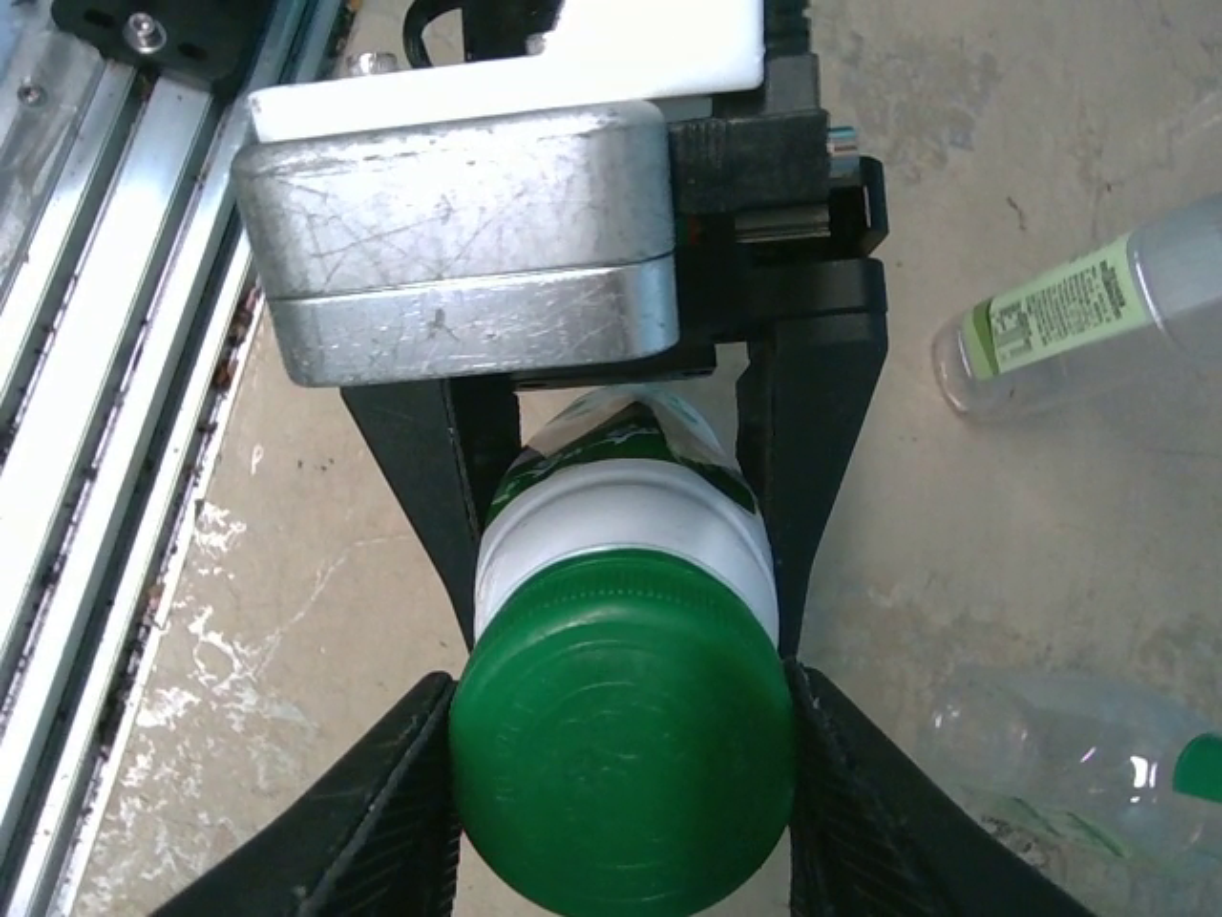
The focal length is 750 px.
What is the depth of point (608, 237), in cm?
6.9
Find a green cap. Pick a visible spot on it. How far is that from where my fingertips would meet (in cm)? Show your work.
Where the fingertips would meet: at (622, 709), depth ≈ 9.6 cm
Green cap: at (621, 715), depth ≈ 7.9 cm
Forward = object depth - fingertip depth = 7.9 - 9.6 = -1.7 cm
Right of the fingertips ≈ 0.0 cm
Down from the fingertips ≈ -0.5 cm
Total distance = √(forward² + right² + down²) = √((-1.7)² + 0.0² + (-0.5)²) = 1.8 cm
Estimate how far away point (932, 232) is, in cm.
41.2
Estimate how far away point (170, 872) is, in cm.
26.3
